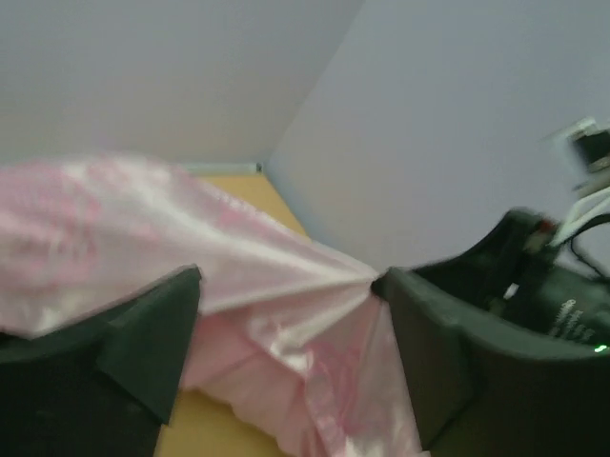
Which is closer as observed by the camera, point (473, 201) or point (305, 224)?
point (473, 201)

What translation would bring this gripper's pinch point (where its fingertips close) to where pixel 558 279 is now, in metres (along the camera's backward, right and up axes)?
(-0.056, 0.145, -0.009)

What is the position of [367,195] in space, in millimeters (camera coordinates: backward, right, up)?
(-771, 123, 79)

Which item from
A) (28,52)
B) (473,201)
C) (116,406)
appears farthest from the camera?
(473,201)

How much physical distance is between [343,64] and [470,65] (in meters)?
0.259

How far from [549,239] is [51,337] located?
0.222m

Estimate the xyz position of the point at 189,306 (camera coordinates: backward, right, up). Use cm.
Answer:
(-11.4, -3.6, -2.2)

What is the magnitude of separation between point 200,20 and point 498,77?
473mm

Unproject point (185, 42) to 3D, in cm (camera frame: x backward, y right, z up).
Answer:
(-58.1, -19.2, 30.1)

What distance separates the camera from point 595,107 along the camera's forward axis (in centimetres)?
50.7

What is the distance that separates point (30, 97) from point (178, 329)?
59.0 cm

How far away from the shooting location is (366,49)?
726 millimetres

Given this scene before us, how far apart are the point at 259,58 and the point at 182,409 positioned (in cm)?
69.2

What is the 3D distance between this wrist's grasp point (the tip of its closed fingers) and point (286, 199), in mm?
780

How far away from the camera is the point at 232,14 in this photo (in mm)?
587

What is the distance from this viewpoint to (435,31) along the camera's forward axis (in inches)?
25.11

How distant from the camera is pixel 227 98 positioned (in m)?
0.722

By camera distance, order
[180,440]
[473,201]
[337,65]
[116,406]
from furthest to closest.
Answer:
[337,65], [473,201], [180,440], [116,406]

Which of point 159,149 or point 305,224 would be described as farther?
point 305,224

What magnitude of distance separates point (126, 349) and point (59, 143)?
2.182 feet

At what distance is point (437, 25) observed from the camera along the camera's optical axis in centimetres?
63.4

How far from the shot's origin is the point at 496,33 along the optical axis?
0.577m

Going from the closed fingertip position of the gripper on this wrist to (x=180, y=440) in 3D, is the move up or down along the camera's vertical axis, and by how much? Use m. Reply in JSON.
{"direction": "down", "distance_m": 0.044}

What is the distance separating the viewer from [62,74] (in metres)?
0.520

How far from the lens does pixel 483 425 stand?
6.3 centimetres

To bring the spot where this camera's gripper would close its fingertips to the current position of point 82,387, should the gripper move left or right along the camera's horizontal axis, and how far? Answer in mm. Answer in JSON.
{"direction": "left", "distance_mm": 31}

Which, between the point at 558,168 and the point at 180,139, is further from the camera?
the point at 180,139
